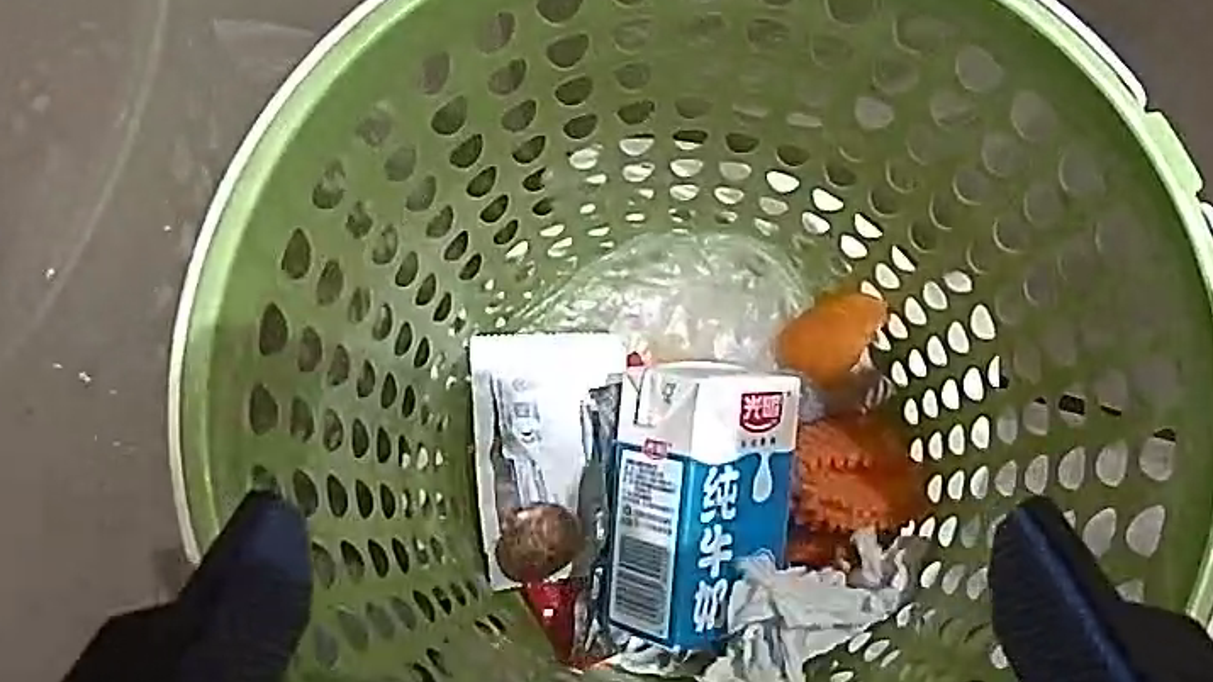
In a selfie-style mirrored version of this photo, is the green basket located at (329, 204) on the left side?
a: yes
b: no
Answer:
b
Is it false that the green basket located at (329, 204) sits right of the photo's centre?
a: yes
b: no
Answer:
a
